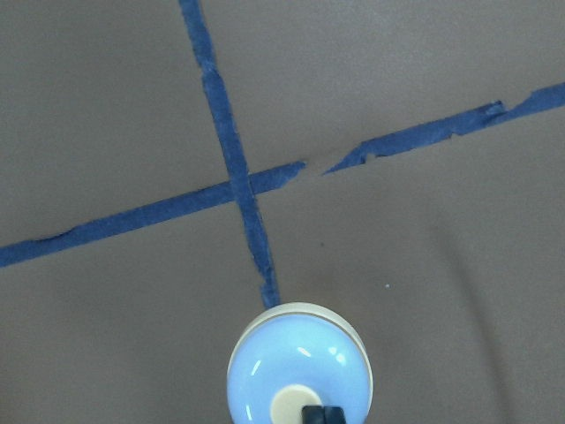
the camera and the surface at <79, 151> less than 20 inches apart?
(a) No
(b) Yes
b
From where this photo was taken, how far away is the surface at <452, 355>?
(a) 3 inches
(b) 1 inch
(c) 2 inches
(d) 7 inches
d
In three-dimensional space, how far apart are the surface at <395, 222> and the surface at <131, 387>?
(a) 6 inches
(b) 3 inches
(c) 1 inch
a
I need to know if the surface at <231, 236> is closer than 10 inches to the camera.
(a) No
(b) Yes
b
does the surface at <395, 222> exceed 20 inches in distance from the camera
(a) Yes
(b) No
b
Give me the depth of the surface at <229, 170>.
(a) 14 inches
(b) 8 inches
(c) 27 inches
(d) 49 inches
b
